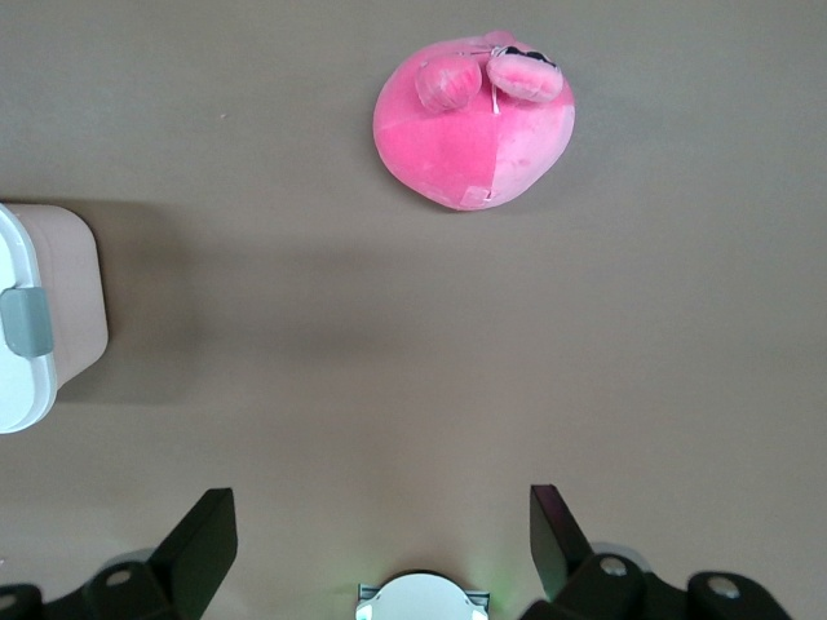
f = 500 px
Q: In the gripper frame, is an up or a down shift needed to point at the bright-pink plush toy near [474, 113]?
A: To aim directly at the bright-pink plush toy near [474, 113], the end effector must shift, in its own frame, up.
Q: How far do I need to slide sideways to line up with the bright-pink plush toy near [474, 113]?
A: Roughly 0.061 m right for the bright-pink plush toy near [474, 113].
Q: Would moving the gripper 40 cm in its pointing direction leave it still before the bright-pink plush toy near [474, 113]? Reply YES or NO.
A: NO
